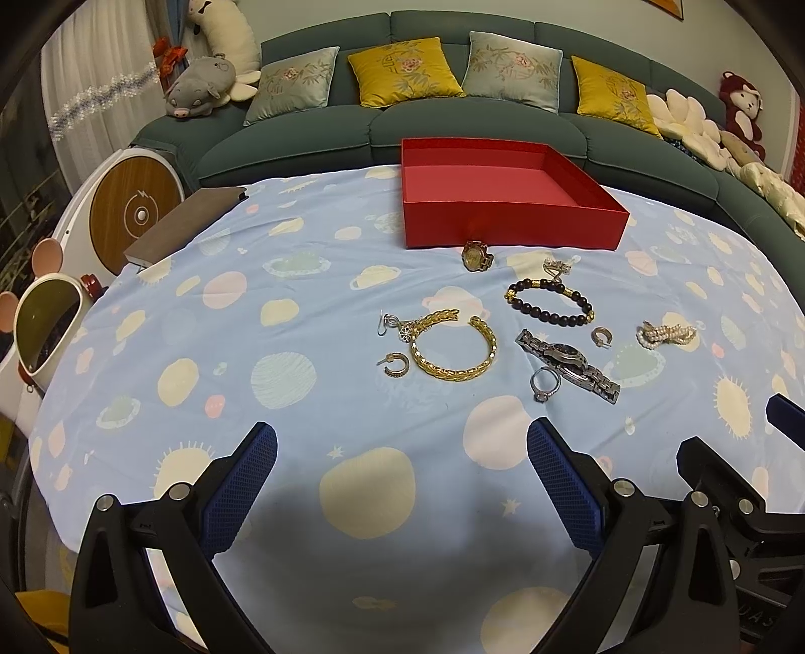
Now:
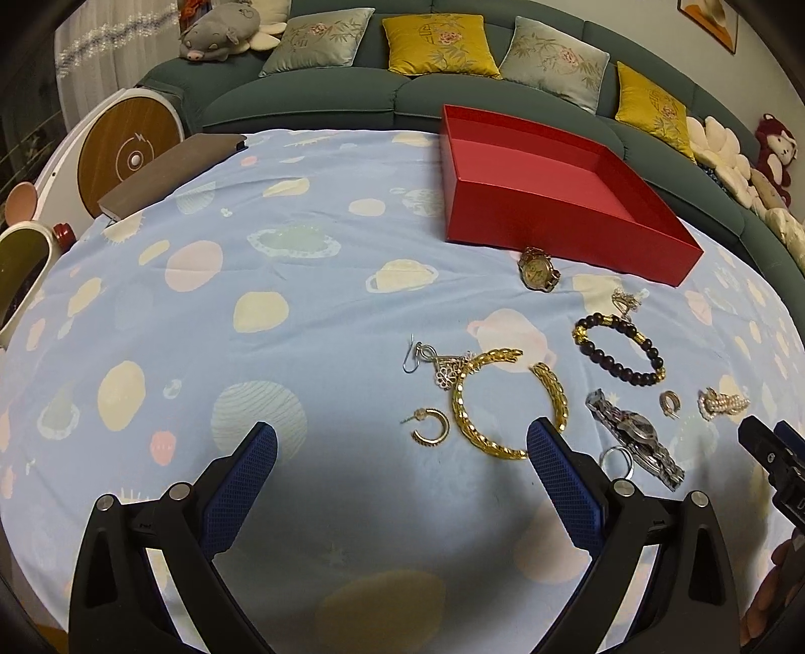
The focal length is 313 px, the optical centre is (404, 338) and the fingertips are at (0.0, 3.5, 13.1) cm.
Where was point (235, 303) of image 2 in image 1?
[260, 309]
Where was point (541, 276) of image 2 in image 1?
[476, 260]
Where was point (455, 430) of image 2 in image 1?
[414, 365]
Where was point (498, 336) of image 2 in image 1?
[444, 305]
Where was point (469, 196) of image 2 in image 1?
[414, 213]
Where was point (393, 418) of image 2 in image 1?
[372, 362]
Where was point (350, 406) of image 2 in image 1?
[343, 359]
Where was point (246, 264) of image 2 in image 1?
[265, 284]
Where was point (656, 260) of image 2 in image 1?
[590, 231]
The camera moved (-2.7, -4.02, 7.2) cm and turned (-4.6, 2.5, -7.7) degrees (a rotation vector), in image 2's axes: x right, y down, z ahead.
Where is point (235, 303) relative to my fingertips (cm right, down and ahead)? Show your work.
Match in image 1: (260, 309)
Lens distortion: large, but it mostly cancels out here
With the camera's turn undone = (260, 309) rotated by (4.6, -2.5, 7.7) degrees = (248, 262)
Disparity in y = 262 − 303 = -41 px
Pixels from centre = 262 − 338 = -76 px
Depth = (focal length × move down − pixels from centre × move ahead) ÷ disparity = (313 × (-4.02) − (-76) × 7.2) ÷ (-41) = (-1258.26 − (-547.2)) ÷ (-41) = -711.06 ÷ (-41) = 17.3 cm
Right of the camera ≈ -10.5 cm
Down from the camera ≈ -2.2 cm
Offset = (right, down, depth) − fingertips = (-10.5, -2.2, 17.3) − (0.0, 3.5, 13.1) = (-10.5, -5.7, 4.2) cm
Between the fingers? no
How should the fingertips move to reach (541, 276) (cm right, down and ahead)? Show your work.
Match in image 1: (476, 260)
Lens distortion: too large to triangulate
Depth by eye ≈ 18.7 cm
Right of the camera ≈ 8.9 cm
Down from the camera ≈ -4.0 cm
Offset = (right, down, depth) − fingertips = (8.9, -4.0, 18.7) − (0.0, 3.5, 13.1) = (8.9, -7.5, 5.6) cm
Between the fingers? no
